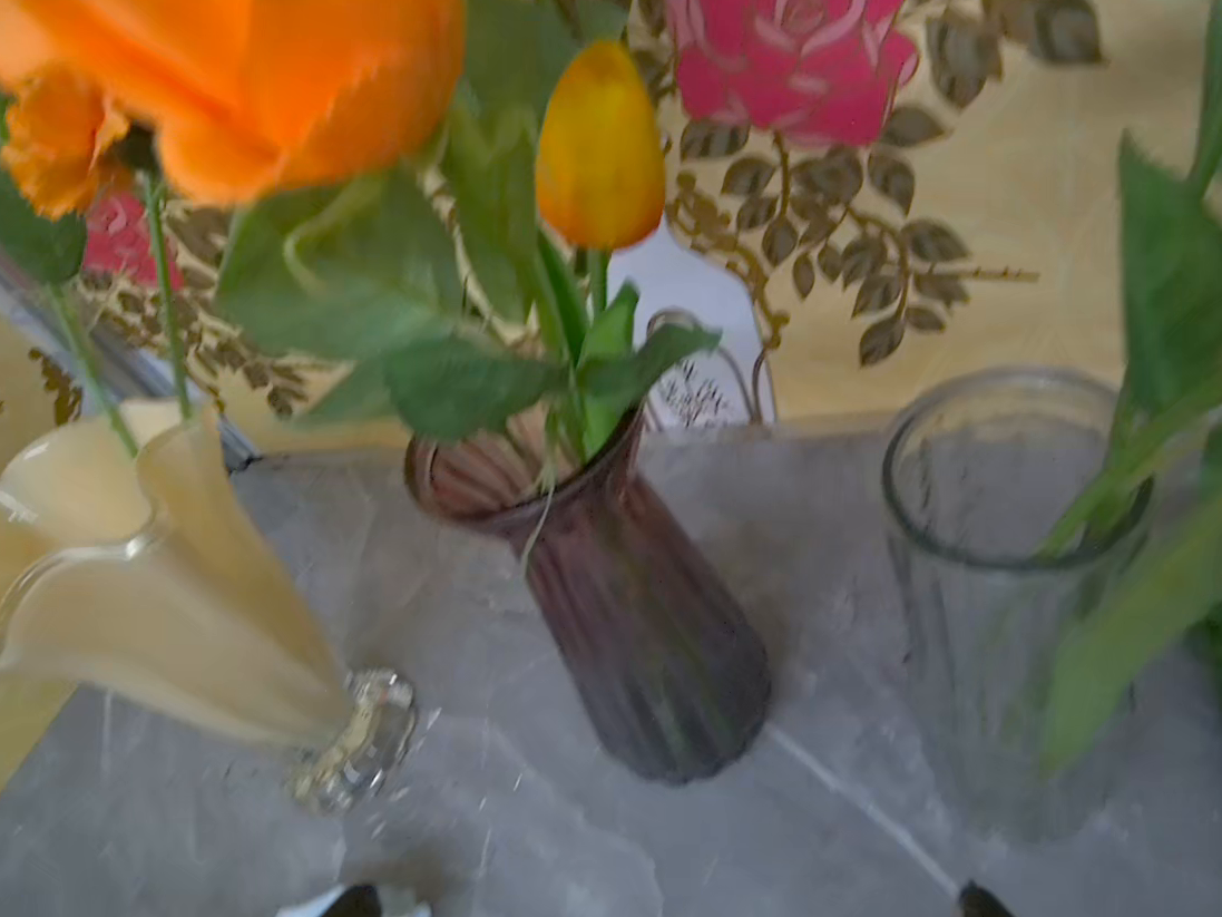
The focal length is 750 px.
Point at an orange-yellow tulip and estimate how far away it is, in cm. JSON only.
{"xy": [603, 166], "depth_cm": 18.6}
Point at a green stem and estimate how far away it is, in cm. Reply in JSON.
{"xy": [113, 412], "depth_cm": 37.3}
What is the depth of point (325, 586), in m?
0.603
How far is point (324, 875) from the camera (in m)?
0.434
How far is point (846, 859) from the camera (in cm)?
35.3
